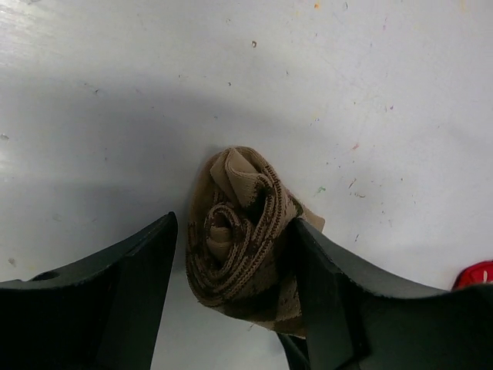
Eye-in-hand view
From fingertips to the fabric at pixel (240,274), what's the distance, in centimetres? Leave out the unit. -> 2.9
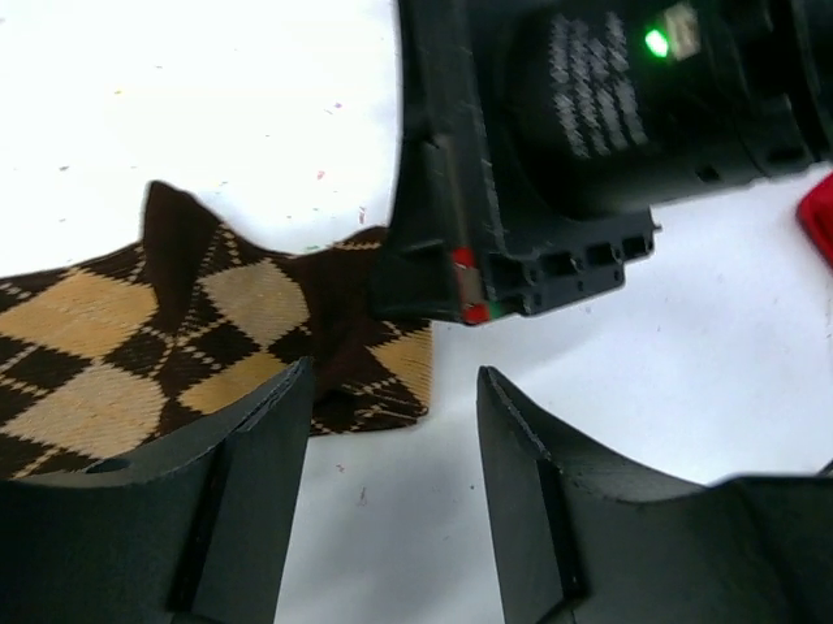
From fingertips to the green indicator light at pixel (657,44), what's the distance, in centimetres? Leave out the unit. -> 10.2
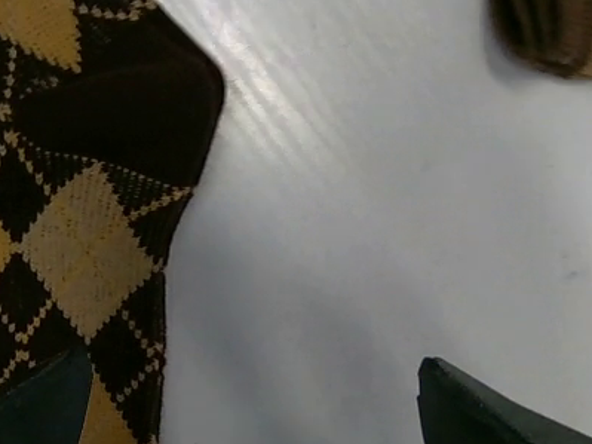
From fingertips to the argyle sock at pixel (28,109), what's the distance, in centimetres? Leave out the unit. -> 9.1
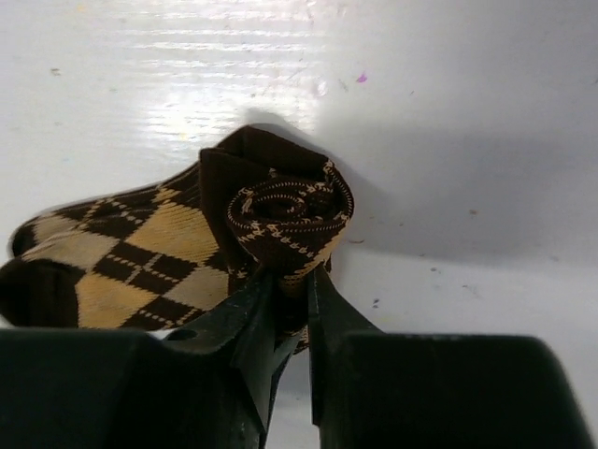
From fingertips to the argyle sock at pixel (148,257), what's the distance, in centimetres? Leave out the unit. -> 7.2
